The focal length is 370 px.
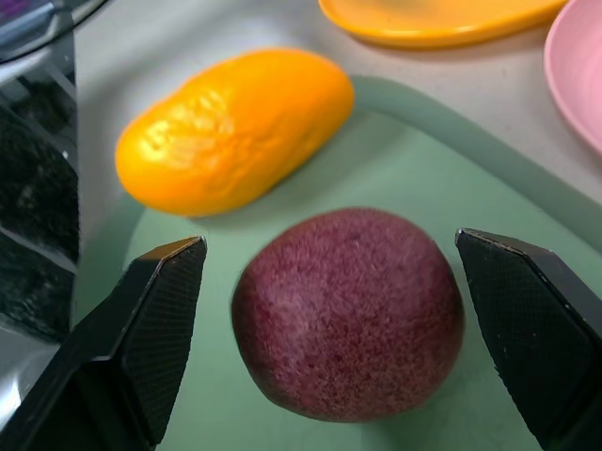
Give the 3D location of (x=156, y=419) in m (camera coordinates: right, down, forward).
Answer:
(-0.025, 0.035, 0.066)

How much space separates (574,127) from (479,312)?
0.319 ft

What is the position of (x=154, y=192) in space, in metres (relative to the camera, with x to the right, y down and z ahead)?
(-0.061, -0.014, 0.159)

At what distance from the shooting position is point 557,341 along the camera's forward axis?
6.3 centimetres

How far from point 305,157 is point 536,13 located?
0.14 metres

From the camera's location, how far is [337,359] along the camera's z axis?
7.9cm

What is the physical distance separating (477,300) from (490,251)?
0.01 meters

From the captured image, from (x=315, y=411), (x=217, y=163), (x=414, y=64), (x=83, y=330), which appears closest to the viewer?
(x=83, y=330)

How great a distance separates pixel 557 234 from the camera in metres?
0.12

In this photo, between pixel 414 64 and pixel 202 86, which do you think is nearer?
pixel 202 86

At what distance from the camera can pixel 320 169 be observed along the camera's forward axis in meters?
0.17

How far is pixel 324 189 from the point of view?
0.17 metres

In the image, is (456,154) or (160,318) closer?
(160,318)

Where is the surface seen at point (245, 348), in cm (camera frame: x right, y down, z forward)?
(-1.3, 3.0, 9.0)

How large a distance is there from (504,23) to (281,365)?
0.20 metres

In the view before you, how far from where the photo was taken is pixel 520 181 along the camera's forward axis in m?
0.14

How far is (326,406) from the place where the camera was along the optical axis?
0.265 ft

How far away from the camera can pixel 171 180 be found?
0.15m

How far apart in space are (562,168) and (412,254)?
0.09 meters

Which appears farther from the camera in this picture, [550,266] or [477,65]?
[477,65]

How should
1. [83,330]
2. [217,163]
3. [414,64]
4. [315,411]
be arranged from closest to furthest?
1. [83,330]
2. [315,411]
3. [217,163]
4. [414,64]

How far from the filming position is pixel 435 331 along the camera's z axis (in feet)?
0.27

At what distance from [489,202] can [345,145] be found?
68 mm
